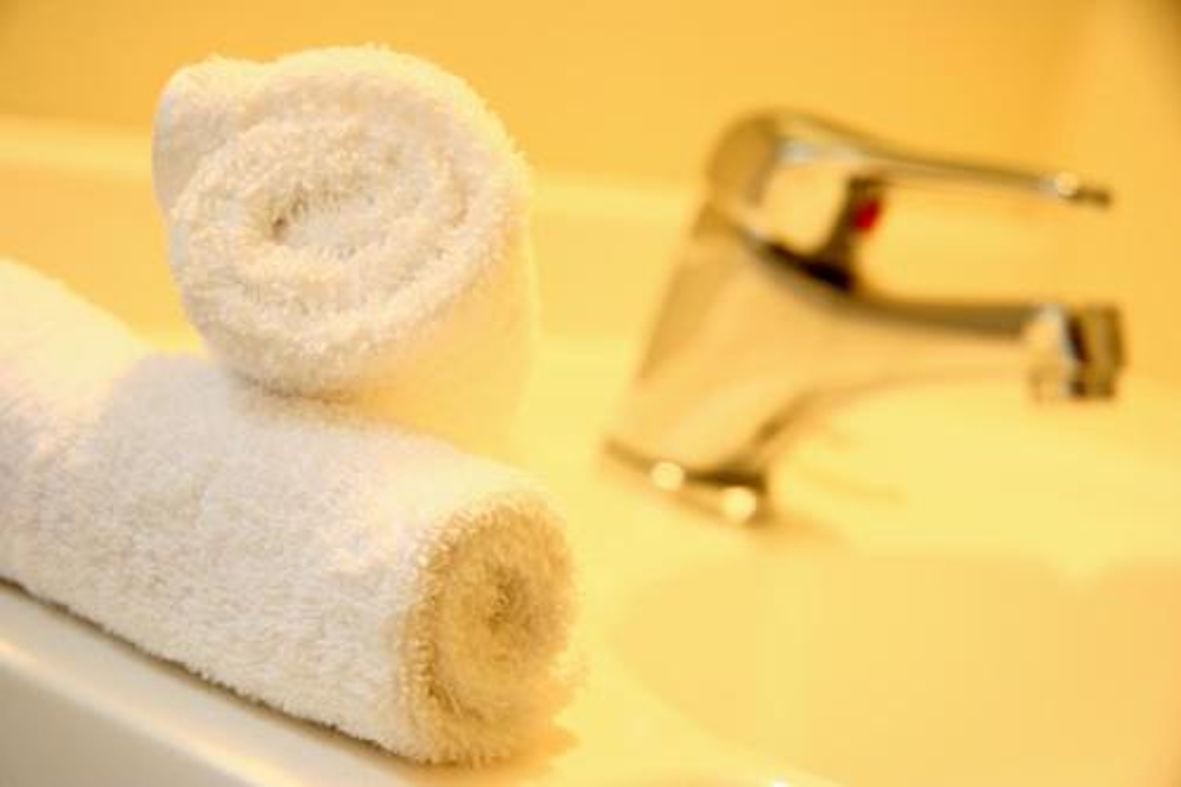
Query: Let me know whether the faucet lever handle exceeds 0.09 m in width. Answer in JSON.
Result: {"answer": false}
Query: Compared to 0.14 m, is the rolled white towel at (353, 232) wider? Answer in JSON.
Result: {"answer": false}
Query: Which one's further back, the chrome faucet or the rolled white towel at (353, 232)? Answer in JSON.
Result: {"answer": "chrome faucet"}
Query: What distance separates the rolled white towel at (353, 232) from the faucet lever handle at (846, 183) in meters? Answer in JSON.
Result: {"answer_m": 0.236}
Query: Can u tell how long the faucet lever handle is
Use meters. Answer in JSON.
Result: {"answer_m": 0.115}
